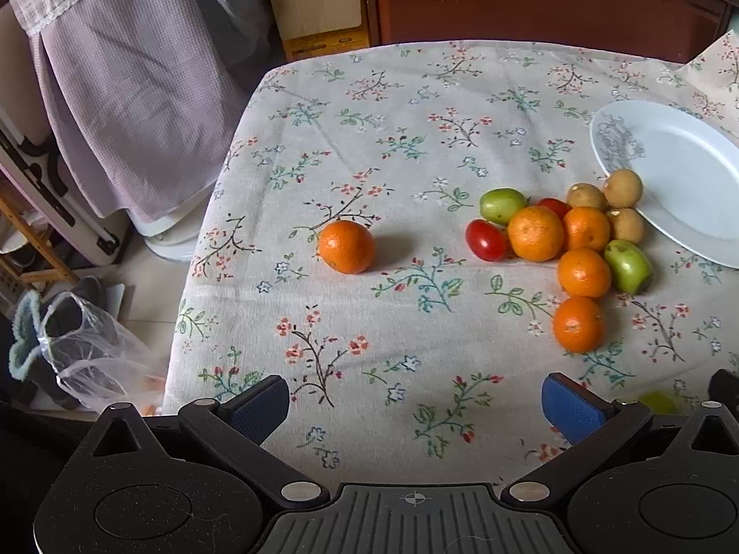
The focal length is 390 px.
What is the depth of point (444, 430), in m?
0.184
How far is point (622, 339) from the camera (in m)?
0.207
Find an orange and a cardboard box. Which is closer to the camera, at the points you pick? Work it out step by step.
Orange: at (535, 228), depth ≈ 21.9 cm
Cardboard box: at (324, 21), depth ≈ 44.4 cm
Comparison: 21.9 < 44.4
Answer: orange
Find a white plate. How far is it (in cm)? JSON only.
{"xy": [706, 195], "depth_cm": 26.5}
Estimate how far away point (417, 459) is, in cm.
17.6
